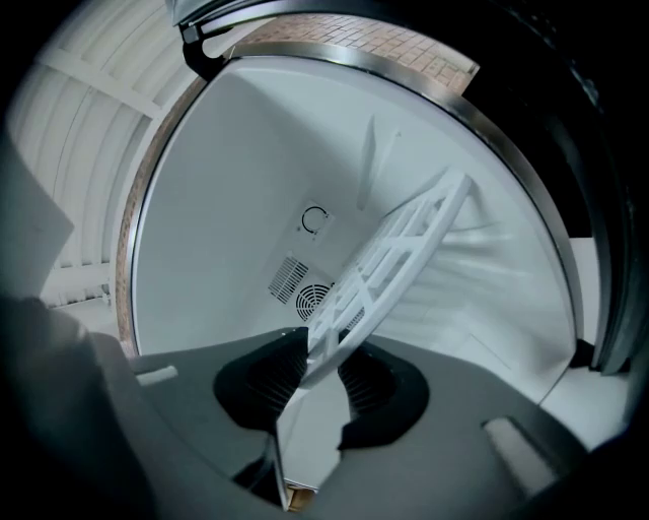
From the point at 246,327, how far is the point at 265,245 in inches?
7.64

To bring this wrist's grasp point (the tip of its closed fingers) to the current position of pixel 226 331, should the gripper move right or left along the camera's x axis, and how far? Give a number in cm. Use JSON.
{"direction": "left", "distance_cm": 19.7}

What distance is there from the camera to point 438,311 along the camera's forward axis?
0.235m

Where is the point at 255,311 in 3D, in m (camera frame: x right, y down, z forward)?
(-0.145, 0.116, 0.292)

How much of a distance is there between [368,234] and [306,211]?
109 mm

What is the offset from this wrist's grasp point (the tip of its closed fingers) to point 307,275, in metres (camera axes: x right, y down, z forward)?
(-0.023, -0.018, 0.159)

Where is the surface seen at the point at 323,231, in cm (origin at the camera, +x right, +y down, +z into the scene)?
(-0.1, -4.1, 25.3)

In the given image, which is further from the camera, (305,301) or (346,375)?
(305,301)

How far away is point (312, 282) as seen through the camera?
10.34 inches

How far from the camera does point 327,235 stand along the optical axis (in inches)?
9.96

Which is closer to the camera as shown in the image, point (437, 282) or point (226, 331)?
point (437, 282)

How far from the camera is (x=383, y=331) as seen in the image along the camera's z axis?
25.6 centimetres

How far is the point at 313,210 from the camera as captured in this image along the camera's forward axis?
0.824 ft

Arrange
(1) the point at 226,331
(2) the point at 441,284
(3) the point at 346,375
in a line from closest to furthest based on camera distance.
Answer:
(3) the point at 346,375, (2) the point at 441,284, (1) the point at 226,331

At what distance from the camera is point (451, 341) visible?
22.9cm

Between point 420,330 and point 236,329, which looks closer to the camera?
point 420,330

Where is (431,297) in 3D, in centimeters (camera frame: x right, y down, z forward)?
(18.9, 7.4, 23.6)

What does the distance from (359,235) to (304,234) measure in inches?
3.61

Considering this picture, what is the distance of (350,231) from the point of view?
0.809 feet

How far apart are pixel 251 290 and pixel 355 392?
0.267 meters

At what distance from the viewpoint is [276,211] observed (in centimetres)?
23.8

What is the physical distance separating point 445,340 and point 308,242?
32.9cm

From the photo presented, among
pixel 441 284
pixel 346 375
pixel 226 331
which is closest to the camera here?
pixel 346 375

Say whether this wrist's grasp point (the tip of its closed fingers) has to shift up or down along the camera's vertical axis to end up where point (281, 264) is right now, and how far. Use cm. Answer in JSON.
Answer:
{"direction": "up", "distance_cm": 3.7}

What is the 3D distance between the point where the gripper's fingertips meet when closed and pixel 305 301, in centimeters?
16.0

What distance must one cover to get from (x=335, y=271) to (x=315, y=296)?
0.053 meters

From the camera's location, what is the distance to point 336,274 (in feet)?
0.842
